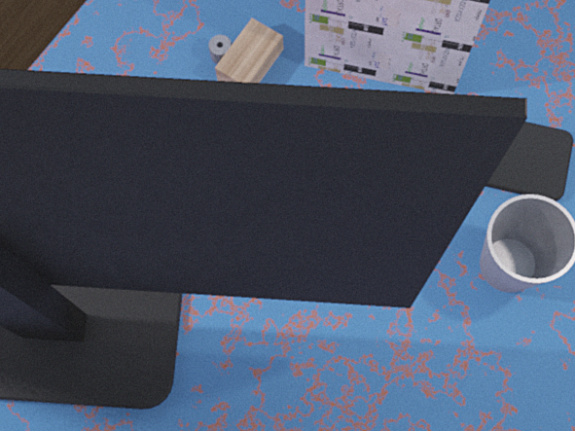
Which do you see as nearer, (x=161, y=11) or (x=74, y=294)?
(x=74, y=294)

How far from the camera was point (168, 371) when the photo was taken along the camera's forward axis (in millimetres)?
801

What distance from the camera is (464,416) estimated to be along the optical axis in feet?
2.61

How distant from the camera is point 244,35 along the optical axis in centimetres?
87.4

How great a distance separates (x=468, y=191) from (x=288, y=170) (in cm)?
8.4

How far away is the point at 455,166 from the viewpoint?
391 mm

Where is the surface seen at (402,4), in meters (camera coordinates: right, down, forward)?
(0.094, -0.172, 0.745)

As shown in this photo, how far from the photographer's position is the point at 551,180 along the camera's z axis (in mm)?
848

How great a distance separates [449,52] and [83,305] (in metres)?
0.40

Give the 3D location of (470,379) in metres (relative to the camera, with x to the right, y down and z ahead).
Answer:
(0.162, 0.146, 0.805)

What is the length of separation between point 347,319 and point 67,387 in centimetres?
25.6

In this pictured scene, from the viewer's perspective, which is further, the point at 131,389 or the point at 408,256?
the point at 131,389

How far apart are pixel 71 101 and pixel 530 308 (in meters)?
0.57

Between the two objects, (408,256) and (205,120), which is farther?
(408,256)

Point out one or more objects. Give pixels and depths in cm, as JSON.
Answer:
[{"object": "gear", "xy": [219, 47], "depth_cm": 88.9}, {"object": "cup", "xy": [528, 243], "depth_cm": 82.8}, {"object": "block", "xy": [250, 54], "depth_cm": 86.8}]

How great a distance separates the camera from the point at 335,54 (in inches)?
33.74

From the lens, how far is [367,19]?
0.78 meters

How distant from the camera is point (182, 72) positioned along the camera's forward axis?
0.89 meters
